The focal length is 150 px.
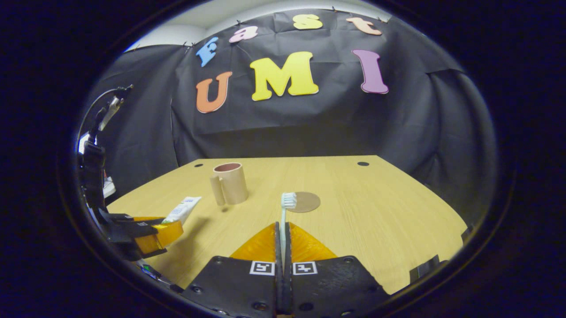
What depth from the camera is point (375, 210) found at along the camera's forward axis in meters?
0.257

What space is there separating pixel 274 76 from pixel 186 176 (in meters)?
0.737

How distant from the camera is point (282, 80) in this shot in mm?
637

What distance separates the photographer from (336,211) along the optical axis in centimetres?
28.0

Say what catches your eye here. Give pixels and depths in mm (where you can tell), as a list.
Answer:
- cable [89, 110]
- tube [183, 210]: 182 mm
- white toothbrush [288, 200]
- cup [230, 183]: 306 mm

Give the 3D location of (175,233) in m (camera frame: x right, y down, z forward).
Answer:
(-0.163, 0.120, 0.137)

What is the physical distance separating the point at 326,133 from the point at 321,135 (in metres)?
0.028

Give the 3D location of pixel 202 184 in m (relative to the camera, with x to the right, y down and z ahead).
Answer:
(-0.305, 0.090, 0.459)

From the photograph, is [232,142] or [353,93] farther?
[232,142]

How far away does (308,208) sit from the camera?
303 millimetres

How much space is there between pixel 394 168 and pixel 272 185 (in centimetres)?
50.4

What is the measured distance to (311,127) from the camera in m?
0.688

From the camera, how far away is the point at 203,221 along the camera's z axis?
0.828 feet

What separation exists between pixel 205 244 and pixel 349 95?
79.9cm

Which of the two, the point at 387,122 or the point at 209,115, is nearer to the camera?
the point at 387,122

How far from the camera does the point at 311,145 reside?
726mm

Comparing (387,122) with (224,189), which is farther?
(387,122)

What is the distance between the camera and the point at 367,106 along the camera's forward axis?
562 millimetres
